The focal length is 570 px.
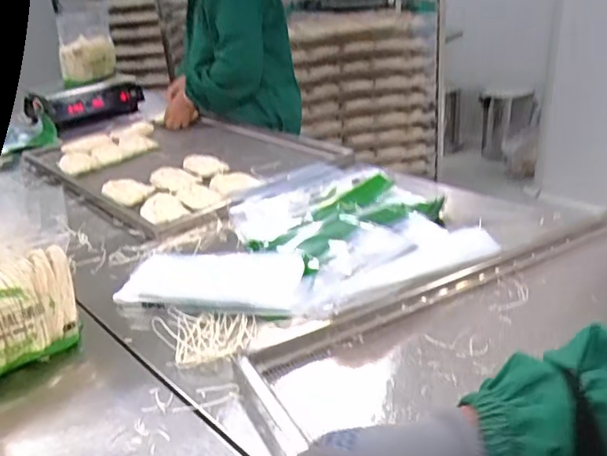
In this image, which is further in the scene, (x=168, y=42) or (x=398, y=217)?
(x=168, y=42)

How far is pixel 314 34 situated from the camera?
85.65 inches

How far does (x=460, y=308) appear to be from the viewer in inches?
35.67

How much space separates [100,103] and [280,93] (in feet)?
1.849

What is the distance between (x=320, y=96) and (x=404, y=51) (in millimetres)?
362

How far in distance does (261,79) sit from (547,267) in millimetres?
937

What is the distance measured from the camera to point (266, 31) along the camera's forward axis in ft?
5.020

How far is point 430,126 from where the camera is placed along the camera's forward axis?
2.407m

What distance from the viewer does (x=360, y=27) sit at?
2.147 m

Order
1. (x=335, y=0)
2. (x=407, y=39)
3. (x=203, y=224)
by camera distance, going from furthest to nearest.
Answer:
(x=335, y=0), (x=407, y=39), (x=203, y=224)

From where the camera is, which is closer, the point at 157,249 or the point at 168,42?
the point at 157,249

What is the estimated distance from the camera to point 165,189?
1.293 metres

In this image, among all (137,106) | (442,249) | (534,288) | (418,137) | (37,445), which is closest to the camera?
(37,445)

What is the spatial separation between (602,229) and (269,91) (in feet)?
3.083

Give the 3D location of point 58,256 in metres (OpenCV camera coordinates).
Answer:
(-0.362, 0.042, 0.846)

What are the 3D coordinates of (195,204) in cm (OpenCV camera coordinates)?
(-23.0, -5.1, 121.5)

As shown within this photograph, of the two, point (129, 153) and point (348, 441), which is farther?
point (129, 153)

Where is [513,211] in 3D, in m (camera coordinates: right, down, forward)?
(0.428, -0.033, 1.167)

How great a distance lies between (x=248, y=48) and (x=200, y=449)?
107.0 centimetres

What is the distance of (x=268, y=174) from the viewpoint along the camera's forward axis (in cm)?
132.0

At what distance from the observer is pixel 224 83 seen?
152.9 cm

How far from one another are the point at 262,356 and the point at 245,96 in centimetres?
93.4

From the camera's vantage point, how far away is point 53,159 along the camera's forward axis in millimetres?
1466
